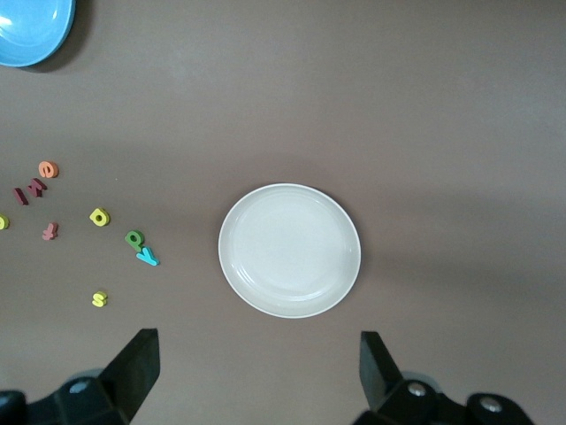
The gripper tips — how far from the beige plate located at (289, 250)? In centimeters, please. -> Approximately 32.9 cm.
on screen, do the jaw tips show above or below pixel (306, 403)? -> Above.
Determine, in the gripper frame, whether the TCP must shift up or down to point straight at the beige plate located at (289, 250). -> Down.
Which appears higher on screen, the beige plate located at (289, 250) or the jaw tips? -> The beige plate located at (289, 250).
